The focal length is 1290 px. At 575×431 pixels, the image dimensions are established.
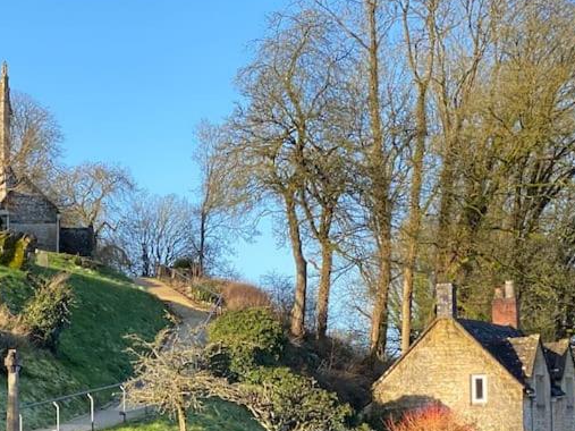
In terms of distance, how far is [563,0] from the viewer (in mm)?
51444

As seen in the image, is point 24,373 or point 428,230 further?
point 428,230

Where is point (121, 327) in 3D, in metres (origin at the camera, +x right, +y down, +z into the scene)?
(-6.74, 4.55, 52.41)

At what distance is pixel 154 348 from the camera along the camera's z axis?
37.5 m

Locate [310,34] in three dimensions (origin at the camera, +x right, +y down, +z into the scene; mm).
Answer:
(920, -7328, 52246)

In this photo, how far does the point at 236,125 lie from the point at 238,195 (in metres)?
2.82

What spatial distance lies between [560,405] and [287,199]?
13.6 m

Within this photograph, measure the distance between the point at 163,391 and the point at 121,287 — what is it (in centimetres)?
2313

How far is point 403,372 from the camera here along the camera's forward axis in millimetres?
49862

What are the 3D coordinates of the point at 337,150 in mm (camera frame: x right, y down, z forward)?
(1990, -2599, 51356)

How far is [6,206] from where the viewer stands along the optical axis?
254 feet

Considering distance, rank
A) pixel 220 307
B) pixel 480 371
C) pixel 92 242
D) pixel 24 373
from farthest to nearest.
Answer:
pixel 92 242 > pixel 220 307 > pixel 480 371 > pixel 24 373

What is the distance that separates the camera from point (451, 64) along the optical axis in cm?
5267

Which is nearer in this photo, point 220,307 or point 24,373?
point 24,373

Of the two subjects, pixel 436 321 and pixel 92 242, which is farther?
pixel 92 242

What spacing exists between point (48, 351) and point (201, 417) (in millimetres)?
6513

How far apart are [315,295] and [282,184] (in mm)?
19777

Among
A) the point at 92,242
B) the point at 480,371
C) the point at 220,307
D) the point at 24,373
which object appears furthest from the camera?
the point at 92,242

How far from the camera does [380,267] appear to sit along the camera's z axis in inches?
2052

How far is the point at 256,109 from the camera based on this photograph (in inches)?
2031

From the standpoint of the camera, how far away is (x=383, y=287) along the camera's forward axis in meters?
51.9

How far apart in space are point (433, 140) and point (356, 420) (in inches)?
476

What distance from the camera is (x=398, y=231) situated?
51595 mm
